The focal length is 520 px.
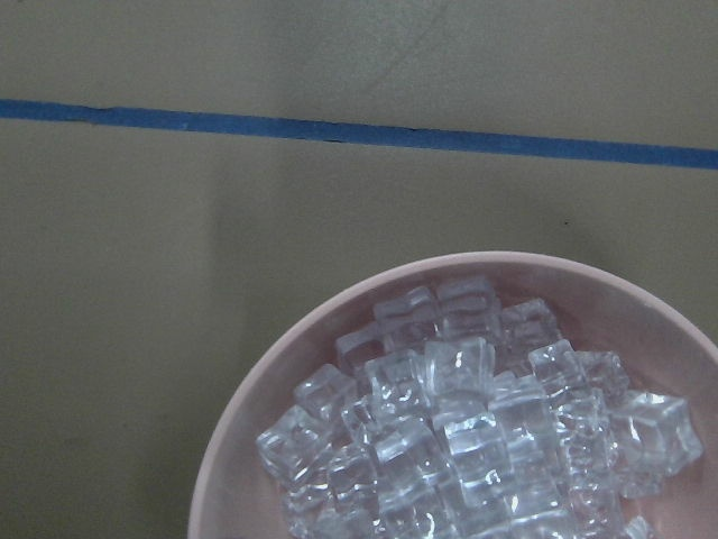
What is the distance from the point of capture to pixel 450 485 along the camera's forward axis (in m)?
0.212

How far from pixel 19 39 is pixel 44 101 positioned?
1.40 inches

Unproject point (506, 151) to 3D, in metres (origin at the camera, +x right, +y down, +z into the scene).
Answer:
(0.076, -0.060, 0.269)

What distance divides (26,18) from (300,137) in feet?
0.521

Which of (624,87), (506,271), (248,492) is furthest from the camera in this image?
(624,87)

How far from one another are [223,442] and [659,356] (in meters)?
0.162

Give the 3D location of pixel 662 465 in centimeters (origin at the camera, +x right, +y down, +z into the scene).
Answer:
(12.1, 7.9, 20.7)

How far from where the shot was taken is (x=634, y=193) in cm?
26.8

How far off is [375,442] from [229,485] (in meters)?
0.059

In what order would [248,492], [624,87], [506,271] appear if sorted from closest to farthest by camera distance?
1. [506,271]
2. [248,492]
3. [624,87]

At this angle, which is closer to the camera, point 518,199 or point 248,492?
point 248,492

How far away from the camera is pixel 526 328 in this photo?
0.710 ft

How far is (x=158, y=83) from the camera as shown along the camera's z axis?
27.2cm

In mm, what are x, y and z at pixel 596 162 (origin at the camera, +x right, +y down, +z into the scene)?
(122, -55, 268)

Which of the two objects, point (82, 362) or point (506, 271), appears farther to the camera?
point (82, 362)

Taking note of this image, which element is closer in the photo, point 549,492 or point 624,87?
point 549,492

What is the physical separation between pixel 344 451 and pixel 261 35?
8.29 inches

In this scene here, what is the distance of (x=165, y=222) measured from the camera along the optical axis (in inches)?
10.73

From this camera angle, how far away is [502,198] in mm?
269

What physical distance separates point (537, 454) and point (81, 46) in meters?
0.298

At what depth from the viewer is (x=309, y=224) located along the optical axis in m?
0.271

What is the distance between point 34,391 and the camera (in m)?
0.275

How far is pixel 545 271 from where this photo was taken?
0.177 meters
